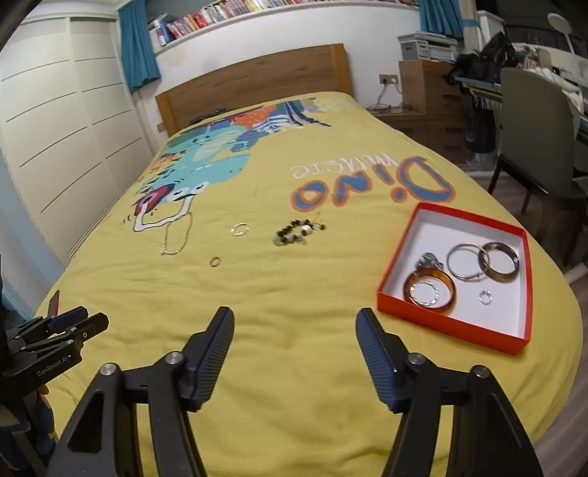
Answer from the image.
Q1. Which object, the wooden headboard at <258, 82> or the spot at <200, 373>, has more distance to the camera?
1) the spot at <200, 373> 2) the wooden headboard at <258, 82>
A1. 2)

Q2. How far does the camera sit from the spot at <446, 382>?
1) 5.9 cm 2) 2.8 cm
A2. 1)

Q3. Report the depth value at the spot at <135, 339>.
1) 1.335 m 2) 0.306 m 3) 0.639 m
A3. 2)

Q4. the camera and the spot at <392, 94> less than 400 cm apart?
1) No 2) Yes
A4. 2)

